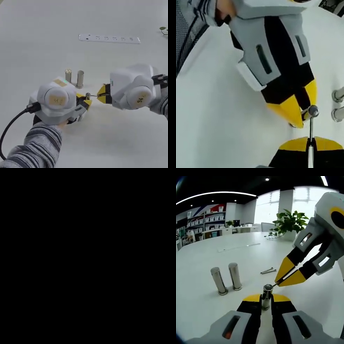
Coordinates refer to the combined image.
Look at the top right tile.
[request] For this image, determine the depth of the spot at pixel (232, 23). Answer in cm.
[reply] 9.0 cm
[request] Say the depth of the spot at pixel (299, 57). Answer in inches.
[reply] 4.8 in
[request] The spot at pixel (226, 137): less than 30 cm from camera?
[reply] yes
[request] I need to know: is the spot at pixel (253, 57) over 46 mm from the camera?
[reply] yes
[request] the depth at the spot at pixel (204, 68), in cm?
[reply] 19.2 cm
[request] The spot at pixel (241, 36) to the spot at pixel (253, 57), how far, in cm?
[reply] 2.1 cm
